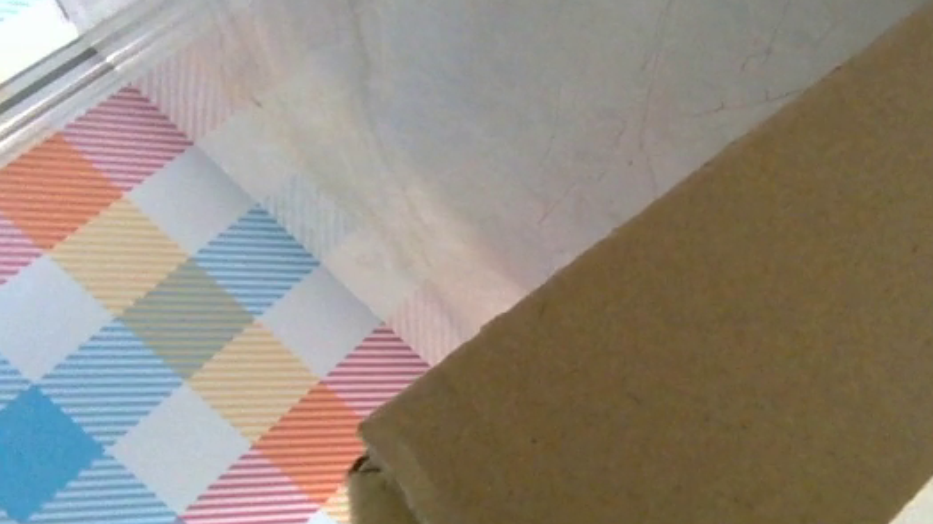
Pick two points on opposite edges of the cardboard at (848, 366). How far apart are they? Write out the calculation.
Physical size ≈ 4.2 cm
Edge pixels: (698, 172), (931, 473)
Size in pixels = √((931 − 698)² + (473 − 172)²) = 381 px
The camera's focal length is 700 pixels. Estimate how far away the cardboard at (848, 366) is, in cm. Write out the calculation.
Distance = focal length × physical size / size in pixels = 700 × 4.2 / 381 = 7.7 cm
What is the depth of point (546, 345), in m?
0.073
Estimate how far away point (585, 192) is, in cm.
26.8
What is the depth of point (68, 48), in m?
0.657
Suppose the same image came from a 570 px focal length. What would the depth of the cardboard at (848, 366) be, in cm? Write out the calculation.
Distance = focal length × physical size / size in pixels = 570 × 4.2 / 381 = 6.3 cm
